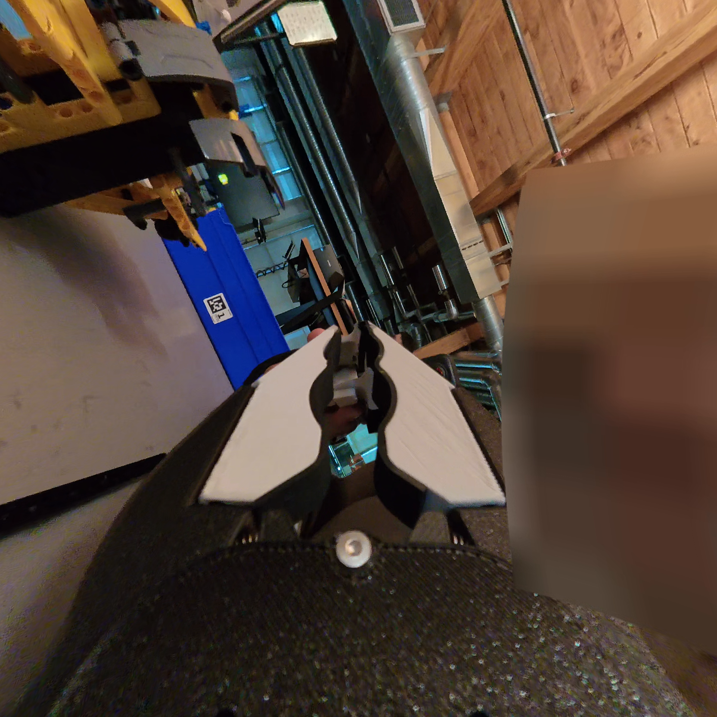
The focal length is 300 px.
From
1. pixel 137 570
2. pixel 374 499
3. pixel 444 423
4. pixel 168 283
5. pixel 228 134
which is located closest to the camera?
pixel 137 570

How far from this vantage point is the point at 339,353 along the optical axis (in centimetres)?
12.3

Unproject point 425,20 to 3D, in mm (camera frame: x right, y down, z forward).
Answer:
(669, -3393, 3019)

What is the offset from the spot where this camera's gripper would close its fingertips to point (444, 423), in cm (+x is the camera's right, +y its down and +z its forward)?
(2.4, 3.2, -7.0)

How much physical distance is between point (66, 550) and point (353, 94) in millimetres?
5491

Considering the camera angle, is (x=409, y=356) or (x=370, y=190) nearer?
(x=409, y=356)

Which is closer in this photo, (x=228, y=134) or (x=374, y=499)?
(x=228, y=134)

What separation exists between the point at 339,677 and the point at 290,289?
8.234ft

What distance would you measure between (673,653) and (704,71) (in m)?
2.789

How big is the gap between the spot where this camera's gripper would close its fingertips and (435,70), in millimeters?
3702

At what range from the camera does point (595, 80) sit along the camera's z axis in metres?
2.033

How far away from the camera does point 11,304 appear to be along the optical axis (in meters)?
0.127

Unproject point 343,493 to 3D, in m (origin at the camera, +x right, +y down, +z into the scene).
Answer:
(-0.019, 0.166, 0.368)

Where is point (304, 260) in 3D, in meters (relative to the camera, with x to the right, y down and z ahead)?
(-0.338, -0.619, 1.899)

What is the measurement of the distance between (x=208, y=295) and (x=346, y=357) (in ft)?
1.207

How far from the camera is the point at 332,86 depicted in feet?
14.715

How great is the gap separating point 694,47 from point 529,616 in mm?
2581

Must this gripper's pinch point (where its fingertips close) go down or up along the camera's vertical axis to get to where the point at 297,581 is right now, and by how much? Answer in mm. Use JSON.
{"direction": "down", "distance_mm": 50}

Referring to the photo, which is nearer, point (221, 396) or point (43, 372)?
point (43, 372)

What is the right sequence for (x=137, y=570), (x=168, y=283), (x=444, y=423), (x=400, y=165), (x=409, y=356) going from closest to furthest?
(x=137, y=570) → (x=444, y=423) → (x=409, y=356) → (x=168, y=283) → (x=400, y=165)

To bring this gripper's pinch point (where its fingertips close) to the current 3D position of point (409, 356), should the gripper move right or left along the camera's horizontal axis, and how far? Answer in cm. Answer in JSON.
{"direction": "right", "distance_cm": 1.9}

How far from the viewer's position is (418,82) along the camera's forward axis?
2.518m

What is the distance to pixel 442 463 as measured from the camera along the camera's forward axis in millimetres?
71

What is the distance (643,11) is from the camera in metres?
1.717

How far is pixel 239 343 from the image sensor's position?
0.467 m

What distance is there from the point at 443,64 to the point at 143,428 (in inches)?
146.66

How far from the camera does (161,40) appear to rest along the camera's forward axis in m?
0.116
